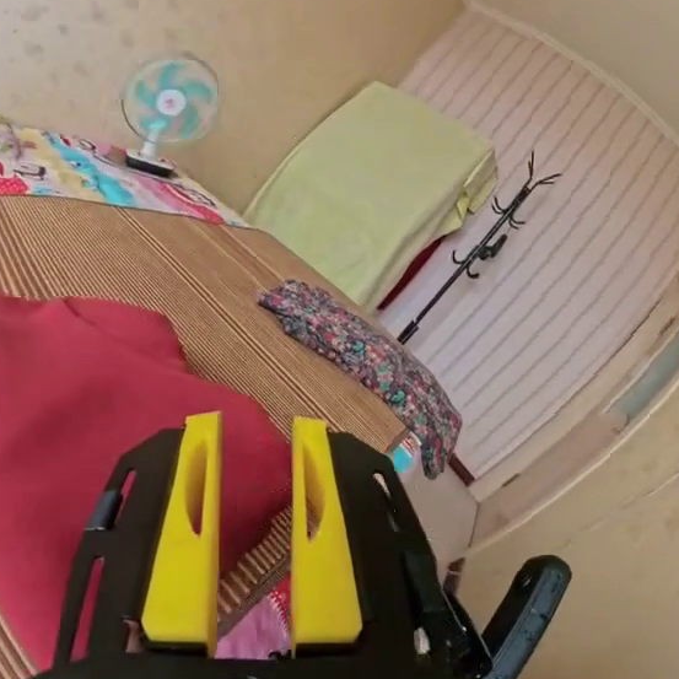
[request] Please determine how far apart the coat rack at (484, 242) and the surface at (569, 388) are.
[reply] 4.0 ft
[request] Depth of the surface at (454, 343) minus depth of the flowered garment at (367, 353)?
[reply] 5.9 ft
[request] Measure the flowered garment at (367, 353) to the surface at (400, 275), straight line.
[reply] 5.6 ft
[request] Depth-wise, which is further back, the surface at (177, 284) or the coat rack at (484, 242)?
[reply] the coat rack at (484, 242)
